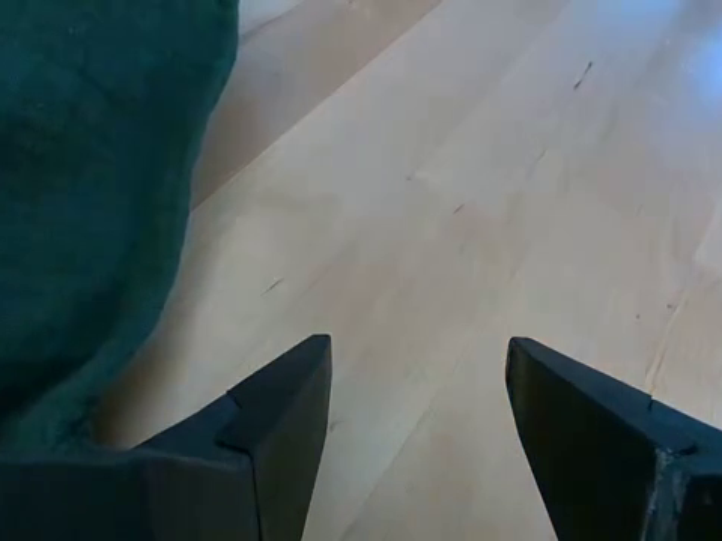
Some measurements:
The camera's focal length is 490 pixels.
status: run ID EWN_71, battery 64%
1. Which object lies further away from the lens, the surface at x=554, y=304 or the dark green soft fabric garment at x=26, y=196?
surface at x=554, y=304
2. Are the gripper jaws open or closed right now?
Open, with a gap between them
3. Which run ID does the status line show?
EWN_71
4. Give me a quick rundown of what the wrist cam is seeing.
The camera looks down at a pale wood surface with visible grain and a few small dark marks. A dark green piece of soft fabric covers the left side. Two dark gripper jaws come in from the bottom corners with nothing held between them.
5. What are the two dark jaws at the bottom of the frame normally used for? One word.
Gripping
